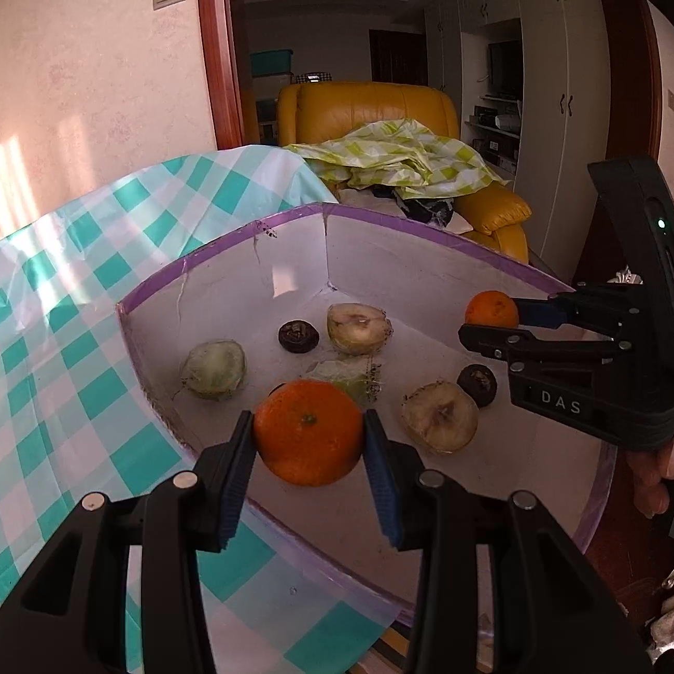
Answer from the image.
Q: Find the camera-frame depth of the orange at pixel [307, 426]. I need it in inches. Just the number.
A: 4
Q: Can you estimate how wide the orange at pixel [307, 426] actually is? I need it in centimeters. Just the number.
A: 4
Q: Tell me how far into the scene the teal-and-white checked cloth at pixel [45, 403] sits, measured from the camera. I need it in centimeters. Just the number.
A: 29
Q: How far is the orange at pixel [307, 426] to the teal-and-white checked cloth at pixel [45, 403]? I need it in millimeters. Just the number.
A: 374
